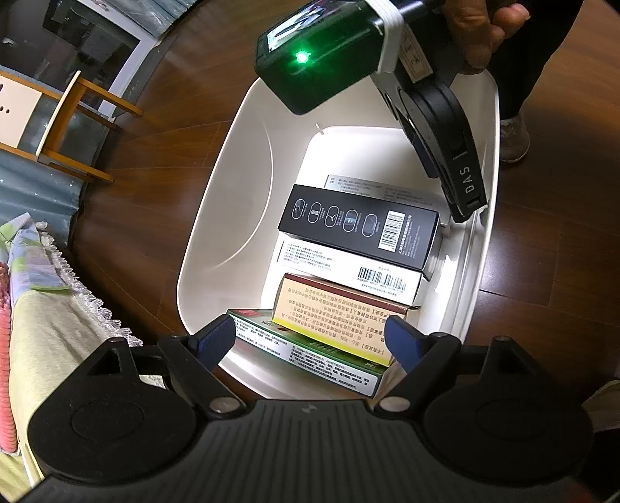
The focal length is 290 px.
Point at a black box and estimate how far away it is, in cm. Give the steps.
Location: (395, 233)
Edges: (354, 253), (372, 198)
Size in pixels = sqrt((372 - 354)**2 + (253 - 198)**2) = 58 px
True size ~ 4.5 cm
Distance from the camera = focal length * true size / size in pixels = 290 * 4.5 / 58 = 22.5 cm
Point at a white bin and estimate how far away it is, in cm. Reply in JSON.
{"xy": [274, 149], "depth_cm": 31.8}
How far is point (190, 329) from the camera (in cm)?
23.6
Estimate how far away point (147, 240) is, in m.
0.782
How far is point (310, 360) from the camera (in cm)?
19.1
